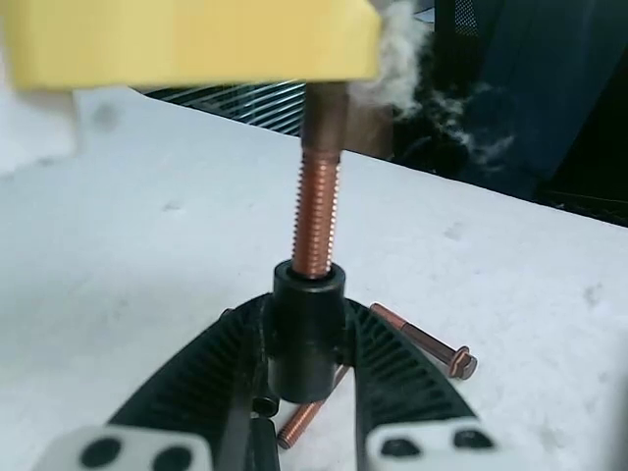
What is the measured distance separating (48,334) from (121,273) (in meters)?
0.061

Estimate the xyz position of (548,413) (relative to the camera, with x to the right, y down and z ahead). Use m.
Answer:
(0.115, 0.091, 0.229)

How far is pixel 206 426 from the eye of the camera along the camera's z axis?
8.1 centimetres

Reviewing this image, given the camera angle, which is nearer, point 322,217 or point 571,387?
point 322,217

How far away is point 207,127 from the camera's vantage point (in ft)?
1.762

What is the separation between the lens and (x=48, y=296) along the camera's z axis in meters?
0.283

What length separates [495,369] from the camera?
0.820 feet

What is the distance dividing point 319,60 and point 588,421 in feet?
0.773

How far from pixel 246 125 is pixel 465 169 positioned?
0.870 ft

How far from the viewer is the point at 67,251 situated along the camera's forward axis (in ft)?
1.060

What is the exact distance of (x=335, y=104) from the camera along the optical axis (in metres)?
0.096

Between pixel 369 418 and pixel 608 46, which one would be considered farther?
pixel 608 46

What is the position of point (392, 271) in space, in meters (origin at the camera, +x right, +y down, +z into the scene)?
(0.050, 0.025, 0.317)

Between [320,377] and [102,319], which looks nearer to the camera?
[320,377]

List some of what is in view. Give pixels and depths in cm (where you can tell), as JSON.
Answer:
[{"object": "loose bolt", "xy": [424, 341]}, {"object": "black sleeve", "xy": [309, 329], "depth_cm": 11.7}]

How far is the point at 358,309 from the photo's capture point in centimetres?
12.6

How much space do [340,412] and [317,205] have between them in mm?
154

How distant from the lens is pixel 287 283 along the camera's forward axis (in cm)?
11.5
